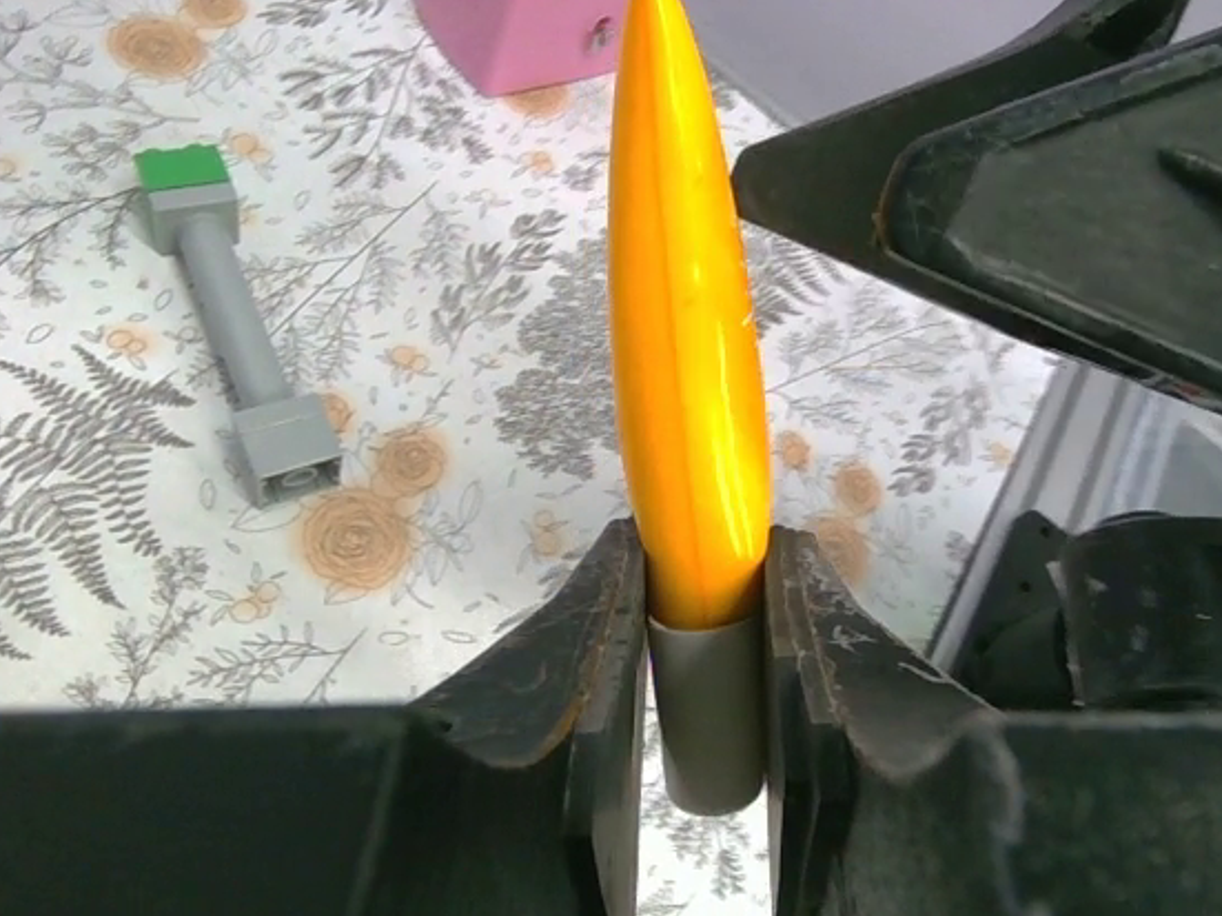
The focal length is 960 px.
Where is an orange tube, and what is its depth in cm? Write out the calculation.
Pixel: (681, 331)
Opposite edges: (614, 362), (757, 345)
Span in pixels = √((757 − 614)² + (362 − 345)²) = 144 px
Physical span ≈ 1.9 cm
Distance = focal length × physical span / span in pixels = 960 × 1.9 / 144 = 12.7 cm
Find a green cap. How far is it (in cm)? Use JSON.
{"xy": [185, 169], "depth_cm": 39.0}
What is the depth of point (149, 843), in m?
0.031
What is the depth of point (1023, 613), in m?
0.479
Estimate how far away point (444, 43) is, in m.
0.514
